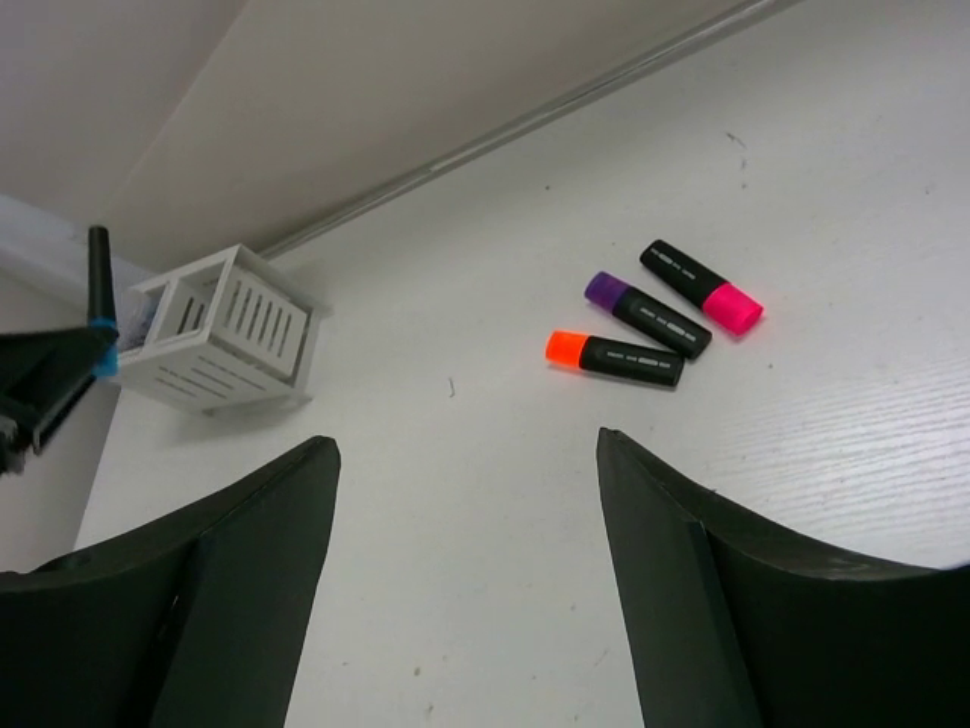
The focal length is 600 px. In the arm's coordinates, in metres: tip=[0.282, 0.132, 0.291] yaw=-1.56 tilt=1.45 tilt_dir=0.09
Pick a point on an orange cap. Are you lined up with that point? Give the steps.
Orange cap: at (564, 349)
Going straight down, the gripper lands at: (722, 610)
Offset right in the image ≈ -0.073 m
Offset up in the image ≈ 0.193 m
Image right, in the arm's axes = (cos(yaw), sin(yaw)) = (cos(-1.56), sin(-1.56)) = (0.011, -1.000)
Image up, in the arm's axes = (-sin(yaw), cos(yaw)) = (1.000, 0.011)
Move = offset right × image right + offset up × image up = -0.073 × (0.011, -1.000) + 0.193 × (1.000, 0.011) = (0.192, 0.075) m
New position = tip + move = (0.282, 0.132) + (0.192, 0.075) = (0.474, 0.207) m
Distance to move = √(0.192² + 0.075²) = 0.206 m
Lined up (within 0.02 m)? 0.206 ≥ 0.02, so no
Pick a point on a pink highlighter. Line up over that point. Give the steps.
Pink highlighter: at (725, 304)
Going straight down, the gripper lands at: (722, 610)
Offset right in the image ≈ 0.046 m
Offset up in the image ≈ 0.190 m
Image right, in the arm's axes = (cos(yaw), sin(yaw)) = (cos(-1.56), sin(-1.56)) = (0.011, -1.000)
Image up, in the arm's axes = (-sin(yaw), cos(yaw)) = (1.000, 0.011)
Move = offset right × image right + offset up × image up = 0.046 × (0.011, -1.000) + 0.190 × (1.000, 0.011) = (0.191, -0.044) m
New position = tip + move = (0.282, 0.132) + (0.191, -0.044) = (0.473, 0.088) m
Distance to move = √(0.191² + (-0.044)²) = 0.196 m
Lined up already (within 0.02 m)? 0.196 ≥ 0.02, so no
